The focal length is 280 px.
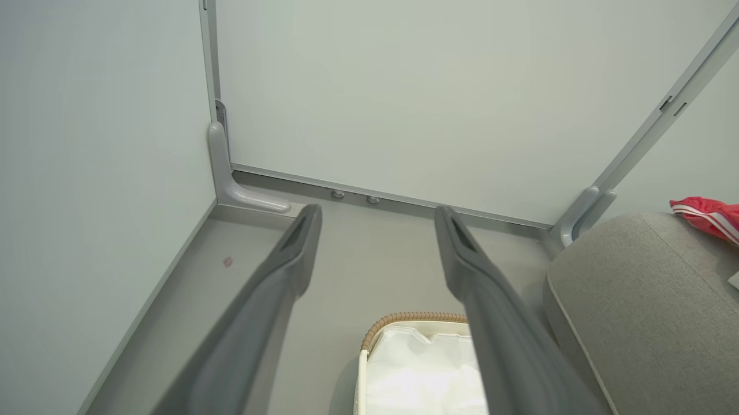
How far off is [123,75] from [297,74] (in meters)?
0.33

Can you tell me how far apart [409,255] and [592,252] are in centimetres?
37.8

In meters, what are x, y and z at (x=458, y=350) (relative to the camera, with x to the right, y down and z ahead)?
(0.145, 0.256, 0.461)

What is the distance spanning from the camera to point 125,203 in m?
0.32

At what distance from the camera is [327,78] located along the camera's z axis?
0.57 meters

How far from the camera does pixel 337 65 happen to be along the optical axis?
0.56 meters

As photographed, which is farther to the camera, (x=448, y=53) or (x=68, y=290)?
(x=448, y=53)

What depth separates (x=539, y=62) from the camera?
1.842 feet

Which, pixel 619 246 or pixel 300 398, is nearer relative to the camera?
pixel 300 398

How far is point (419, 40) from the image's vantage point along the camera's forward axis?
533 mm

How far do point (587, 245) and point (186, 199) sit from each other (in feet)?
2.43

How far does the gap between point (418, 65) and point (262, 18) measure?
0.31 meters

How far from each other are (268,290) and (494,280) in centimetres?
5.8

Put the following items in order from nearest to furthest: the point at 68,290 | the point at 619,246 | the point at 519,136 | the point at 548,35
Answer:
the point at 68,290 < the point at 619,246 < the point at 548,35 < the point at 519,136

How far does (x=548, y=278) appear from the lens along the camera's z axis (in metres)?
0.61

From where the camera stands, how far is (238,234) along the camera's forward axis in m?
0.64

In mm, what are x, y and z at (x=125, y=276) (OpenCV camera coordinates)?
(-315, 102, 345)

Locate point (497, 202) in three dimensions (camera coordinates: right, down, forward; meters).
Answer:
(0.358, 0.014, 0.791)

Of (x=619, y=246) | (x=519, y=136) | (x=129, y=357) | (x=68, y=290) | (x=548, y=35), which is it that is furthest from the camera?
(x=519, y=136)

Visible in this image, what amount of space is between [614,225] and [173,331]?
0.81 metres

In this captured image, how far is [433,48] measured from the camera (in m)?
0.54

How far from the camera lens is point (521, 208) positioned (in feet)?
2.64

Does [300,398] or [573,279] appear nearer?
[300,398]
